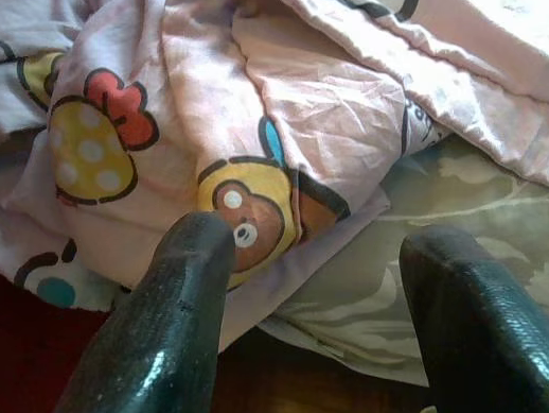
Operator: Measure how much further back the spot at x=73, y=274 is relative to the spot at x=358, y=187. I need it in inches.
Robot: 1.7 inches
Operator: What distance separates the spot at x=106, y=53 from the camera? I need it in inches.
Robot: 10.9 inches
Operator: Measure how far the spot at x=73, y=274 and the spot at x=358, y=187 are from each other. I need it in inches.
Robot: 8.1 inches
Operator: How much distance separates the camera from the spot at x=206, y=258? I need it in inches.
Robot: 3.1 inches
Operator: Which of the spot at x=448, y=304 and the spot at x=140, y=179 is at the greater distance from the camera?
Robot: The spot at x=140, y=179
